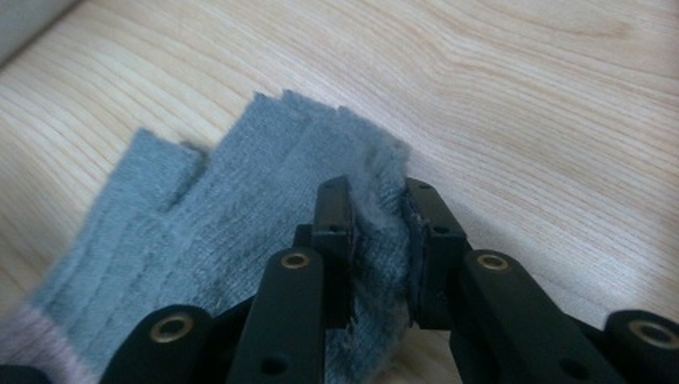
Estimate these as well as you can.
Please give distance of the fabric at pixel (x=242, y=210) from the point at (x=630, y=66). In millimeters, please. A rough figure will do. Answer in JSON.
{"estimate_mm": 147}
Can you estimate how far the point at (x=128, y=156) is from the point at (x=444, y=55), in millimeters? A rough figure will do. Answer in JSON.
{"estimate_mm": 128}
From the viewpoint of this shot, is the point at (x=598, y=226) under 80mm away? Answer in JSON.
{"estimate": false}
